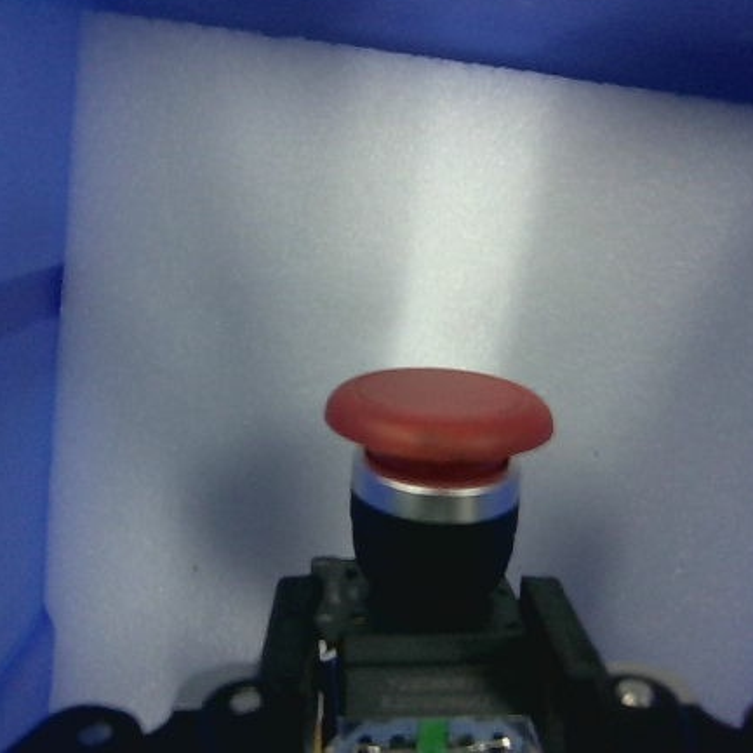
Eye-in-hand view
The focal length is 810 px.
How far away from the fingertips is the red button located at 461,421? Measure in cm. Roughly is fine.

approx 5 centimetres

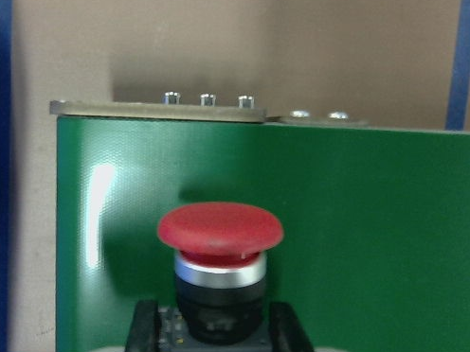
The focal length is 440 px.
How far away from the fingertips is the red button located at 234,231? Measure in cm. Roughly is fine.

approx 5 centimetres

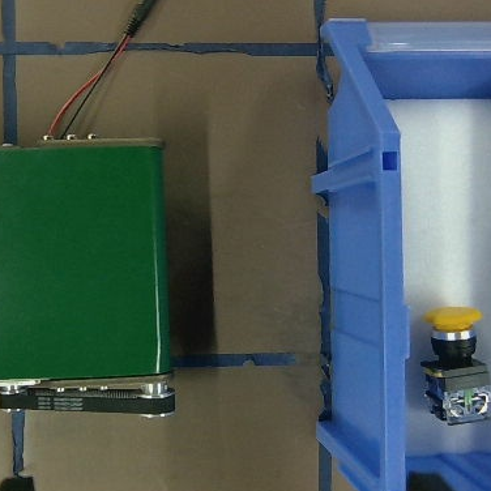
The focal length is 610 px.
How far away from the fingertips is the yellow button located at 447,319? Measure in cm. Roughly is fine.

approx 31 centimetres

